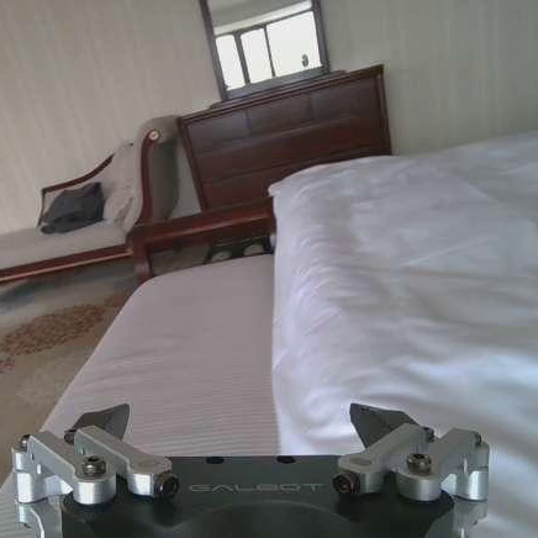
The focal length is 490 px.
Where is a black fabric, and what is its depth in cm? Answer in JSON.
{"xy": [77, 209], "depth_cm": 298.7}
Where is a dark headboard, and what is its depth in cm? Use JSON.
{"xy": [246, 142], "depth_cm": 280.5}
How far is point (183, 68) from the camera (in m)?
3.13
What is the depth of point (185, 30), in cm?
304.3
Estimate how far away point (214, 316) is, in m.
1.09
